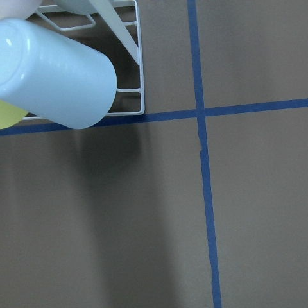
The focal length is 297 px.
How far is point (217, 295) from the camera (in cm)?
35.8
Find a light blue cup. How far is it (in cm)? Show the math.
Location: (54, 74)
Edge pixels: (31, 113), (62, 36)
Size in pixels = √((62 - 31)² + (113 - 36)²) = 83 px
True size ≈ 6.3 cm
Distance = focal length · true size / size in pixels = 297 · 6.3 / 83 = 22.5 cm
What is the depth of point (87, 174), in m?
0.357
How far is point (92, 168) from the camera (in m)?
0.357
